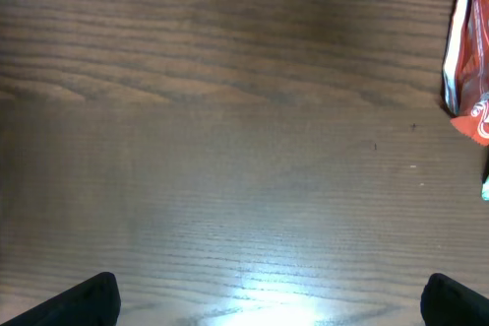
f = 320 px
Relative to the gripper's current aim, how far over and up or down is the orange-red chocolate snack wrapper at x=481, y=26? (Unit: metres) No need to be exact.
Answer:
right: 0.18, up: 0.07
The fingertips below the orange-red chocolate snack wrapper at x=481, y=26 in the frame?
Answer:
Yes
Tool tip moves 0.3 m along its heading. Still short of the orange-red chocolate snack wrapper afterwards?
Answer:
No
